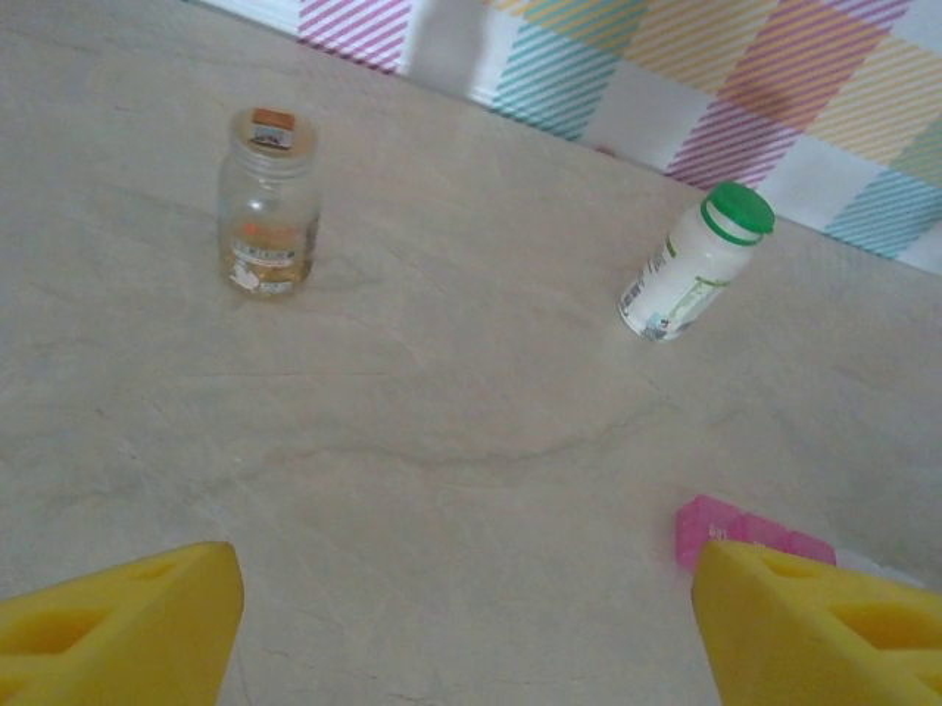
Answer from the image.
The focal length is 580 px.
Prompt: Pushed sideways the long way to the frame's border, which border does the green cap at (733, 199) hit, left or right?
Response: left

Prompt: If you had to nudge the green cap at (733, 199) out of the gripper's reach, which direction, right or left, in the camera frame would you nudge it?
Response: right

